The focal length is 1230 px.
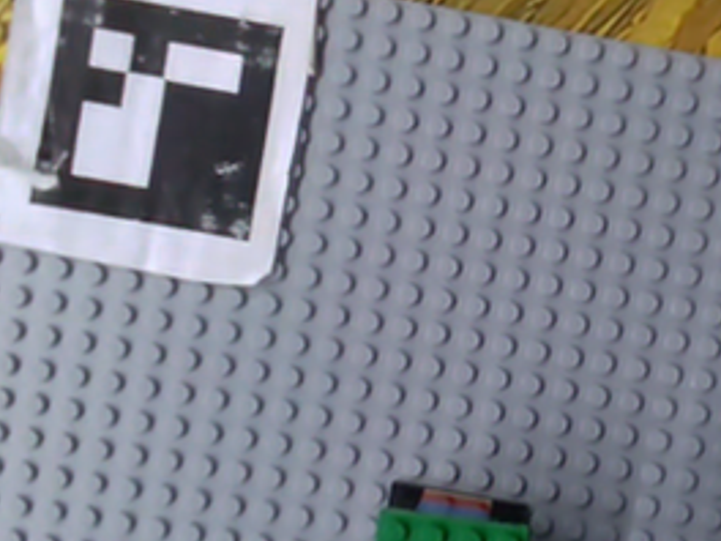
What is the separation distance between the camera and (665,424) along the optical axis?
0.281 meters

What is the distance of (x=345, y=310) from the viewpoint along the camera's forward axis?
0.959ft

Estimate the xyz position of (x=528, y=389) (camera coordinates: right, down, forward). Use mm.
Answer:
(39, 28, 284)

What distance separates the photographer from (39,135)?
0.300 m

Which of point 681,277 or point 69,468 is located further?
point 69,468

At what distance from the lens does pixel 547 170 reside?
0.935 ft

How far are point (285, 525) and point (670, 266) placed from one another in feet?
0.356

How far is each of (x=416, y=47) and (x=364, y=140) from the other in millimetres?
25

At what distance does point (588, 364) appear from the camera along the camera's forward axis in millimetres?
284

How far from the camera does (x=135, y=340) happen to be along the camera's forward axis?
29.8cm

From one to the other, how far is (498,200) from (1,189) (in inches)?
4.45

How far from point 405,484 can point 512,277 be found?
5.4 cm

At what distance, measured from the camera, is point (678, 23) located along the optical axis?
282 mm

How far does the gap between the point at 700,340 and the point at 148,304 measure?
0.128m

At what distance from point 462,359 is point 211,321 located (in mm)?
59

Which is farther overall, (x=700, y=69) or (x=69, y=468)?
(x=69, y=468)

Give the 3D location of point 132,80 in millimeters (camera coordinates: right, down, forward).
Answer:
(-51, -43, 297)

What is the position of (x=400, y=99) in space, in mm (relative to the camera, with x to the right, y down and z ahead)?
(9, -40, 291)

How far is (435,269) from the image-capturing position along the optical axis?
0.288 metres

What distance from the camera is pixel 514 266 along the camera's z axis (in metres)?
0.286
